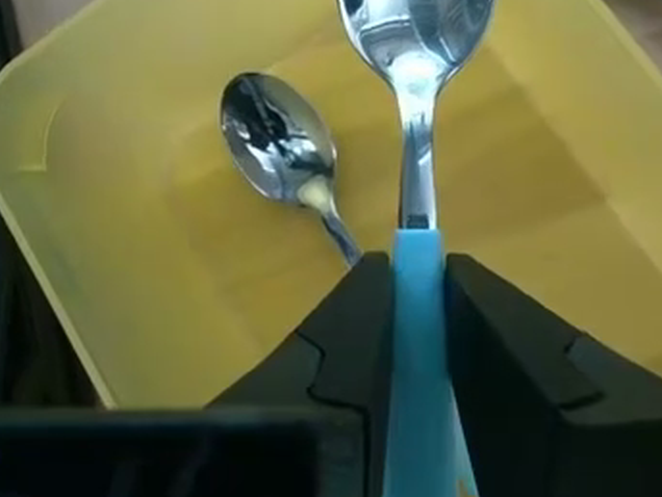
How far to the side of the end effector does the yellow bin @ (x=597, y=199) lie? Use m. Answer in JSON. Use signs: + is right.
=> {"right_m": 0.057}
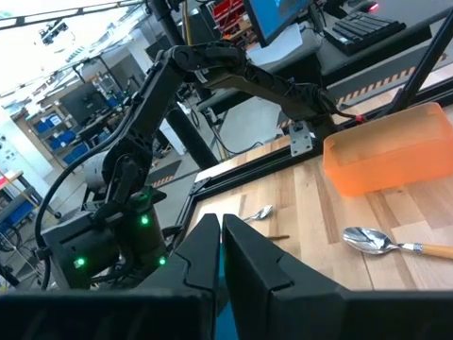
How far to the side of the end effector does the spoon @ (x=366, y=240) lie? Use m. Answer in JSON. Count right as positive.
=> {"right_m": 0.229}
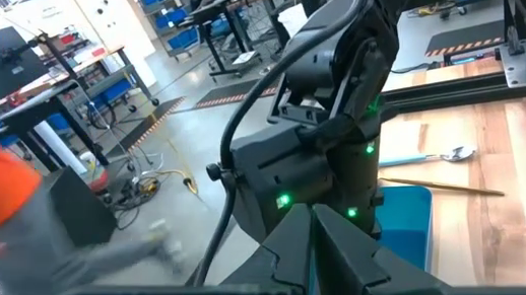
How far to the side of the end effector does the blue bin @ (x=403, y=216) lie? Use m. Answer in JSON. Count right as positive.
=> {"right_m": 0.141}
